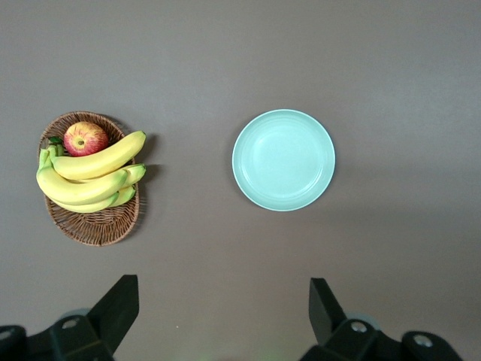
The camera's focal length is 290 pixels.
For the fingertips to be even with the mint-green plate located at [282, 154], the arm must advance 428 millimetres.
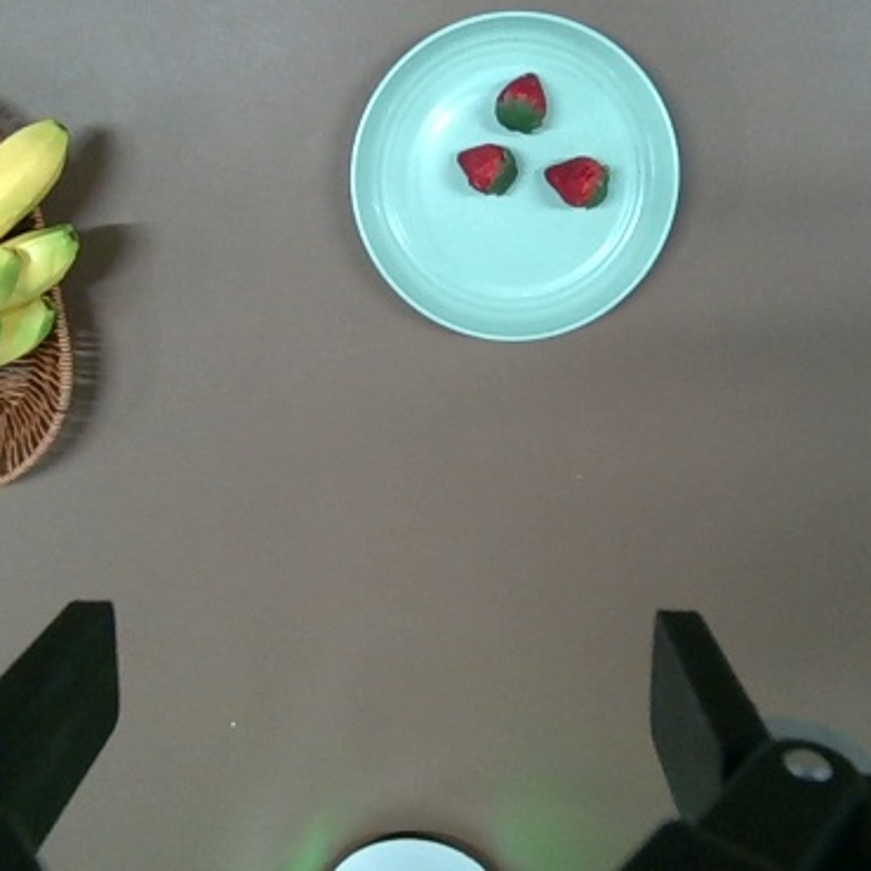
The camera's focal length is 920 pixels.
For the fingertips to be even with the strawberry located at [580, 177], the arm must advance 392 millimetres.
